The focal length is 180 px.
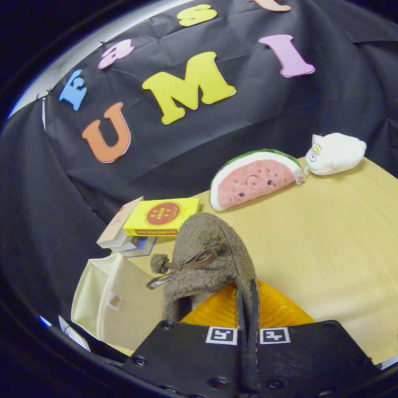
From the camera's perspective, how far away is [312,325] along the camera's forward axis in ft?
0.166

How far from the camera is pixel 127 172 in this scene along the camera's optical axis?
3.021 ft

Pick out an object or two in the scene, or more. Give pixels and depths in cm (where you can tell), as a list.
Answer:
- yellow box (161, 216): 61.3 cm
- white plush toy (335, 153): 37.9 cm
- tabletop (371, 254): 19.5 cm
- fuzzy brown shoe (208, 259)
- watermelon toy (255, 179): 49.7 cm
- storage box (108, 298)

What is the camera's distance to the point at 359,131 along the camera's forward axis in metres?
0.546

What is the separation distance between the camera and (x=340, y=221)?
0.304m

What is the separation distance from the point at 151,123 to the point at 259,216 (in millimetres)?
681

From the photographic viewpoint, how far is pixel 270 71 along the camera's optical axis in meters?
0.520

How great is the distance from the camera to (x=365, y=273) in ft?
0.587

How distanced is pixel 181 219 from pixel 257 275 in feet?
1.087

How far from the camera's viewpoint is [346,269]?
21.3cm

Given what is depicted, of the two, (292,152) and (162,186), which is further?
(162,186)

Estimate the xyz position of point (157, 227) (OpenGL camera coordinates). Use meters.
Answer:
(-0.139, -0.103, -0.568)

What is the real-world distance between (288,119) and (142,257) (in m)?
0.874

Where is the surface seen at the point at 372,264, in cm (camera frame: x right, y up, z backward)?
(29.5, -14.2, -18.1)

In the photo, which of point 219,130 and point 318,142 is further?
point 219,130

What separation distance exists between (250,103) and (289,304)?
2.578ft

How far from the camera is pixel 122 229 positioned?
63.3 centimetres

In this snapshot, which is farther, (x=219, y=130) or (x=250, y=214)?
(x=219, y=130)
